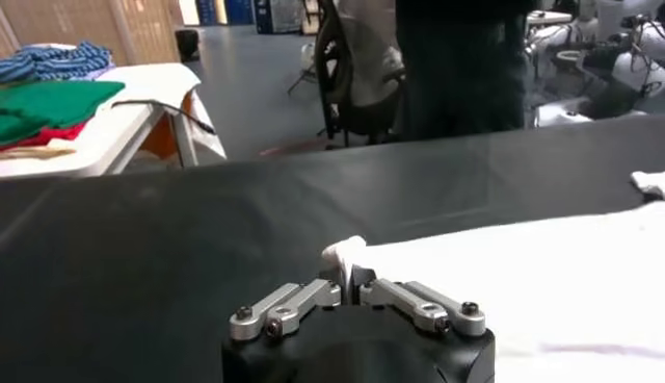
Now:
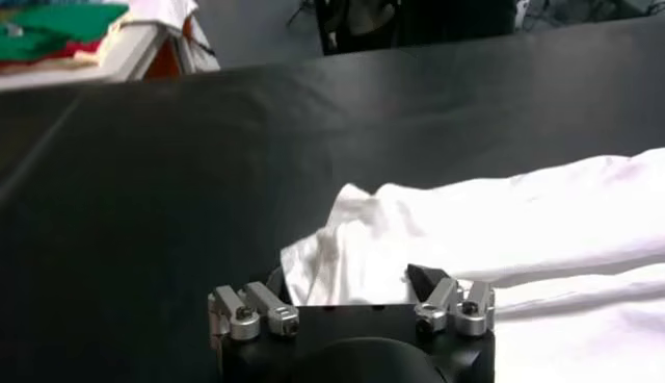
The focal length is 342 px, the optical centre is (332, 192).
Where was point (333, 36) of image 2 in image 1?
[335, 108]
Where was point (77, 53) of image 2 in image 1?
[52, 141]
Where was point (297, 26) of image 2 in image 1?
[298, 93]
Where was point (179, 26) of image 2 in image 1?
[177, 104]
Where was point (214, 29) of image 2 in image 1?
[217, 95]
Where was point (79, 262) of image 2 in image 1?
out of view
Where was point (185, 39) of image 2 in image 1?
[184, 116]
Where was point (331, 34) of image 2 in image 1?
[334, 106]
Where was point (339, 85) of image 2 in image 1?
[357, 190]
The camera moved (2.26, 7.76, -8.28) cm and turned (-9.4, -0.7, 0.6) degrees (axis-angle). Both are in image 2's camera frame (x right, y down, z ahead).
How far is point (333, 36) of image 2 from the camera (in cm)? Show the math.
Same point in image 1: (335, 108)
Lens distortion: small
With the camera's turn undone = (335, 108) rotated by (9.4, 0.7, -0.6) degrees = (338, 45)
Disparity in y = 45 - 36 = 9 px, too small to triangulate
Depth ~ 161.5 cm
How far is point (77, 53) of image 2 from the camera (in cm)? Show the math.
Same point in image 1: (52, 141)
Lens distortion: small
With the camera's turn undone = (52, 141) rotated by (9.4, 0.7, -0.6) degrees = (48, 86)
Disparity in y = 86 - 53 = 33 px
Pixels from centre = 86 - 192 = -106 px
Depth = (focal length * move down - pixels from centre * move ahead) / disparity = (342 * 7.76 - (-106) * (-8.28)) / 33 = (2653.92 - 877.68) / 33 = 1776.24 / 33 = 53.8 cm
